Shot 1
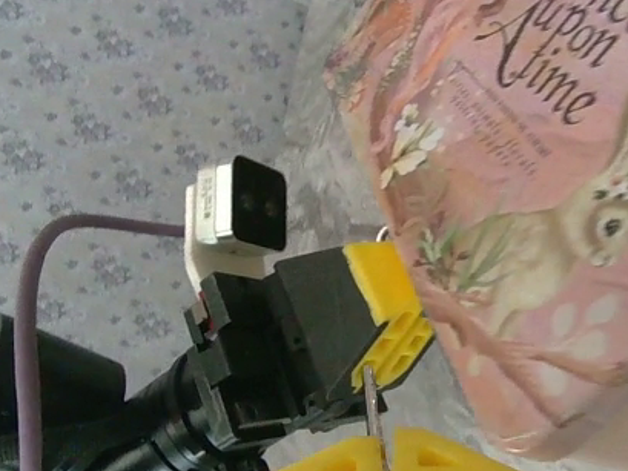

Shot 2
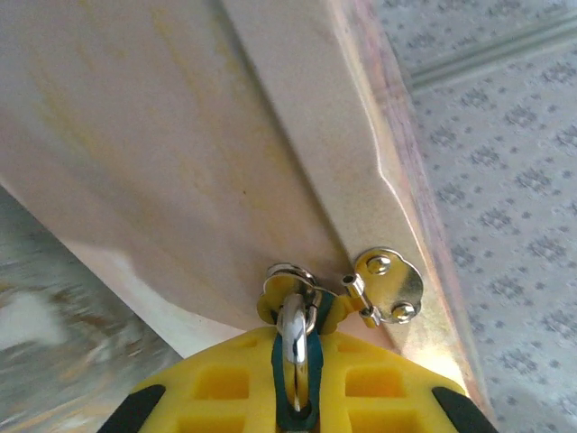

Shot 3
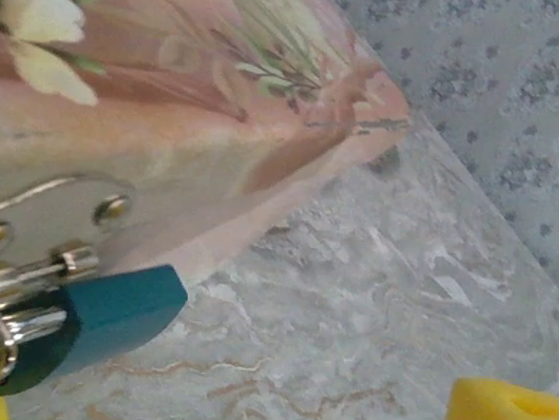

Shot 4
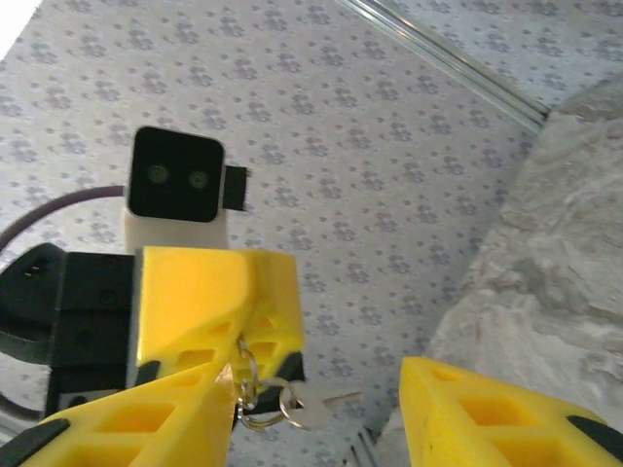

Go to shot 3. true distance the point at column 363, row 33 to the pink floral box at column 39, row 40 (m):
0.634
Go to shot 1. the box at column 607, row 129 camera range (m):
0.157
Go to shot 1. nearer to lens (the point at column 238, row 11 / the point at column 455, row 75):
point at column 455, row 75
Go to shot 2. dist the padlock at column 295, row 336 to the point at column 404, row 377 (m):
0.023
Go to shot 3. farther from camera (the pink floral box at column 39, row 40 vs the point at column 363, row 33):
point at column 363, row 33
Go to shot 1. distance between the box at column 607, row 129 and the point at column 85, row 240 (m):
0.735
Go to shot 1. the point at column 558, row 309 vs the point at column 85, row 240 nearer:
point at column 558, row 309
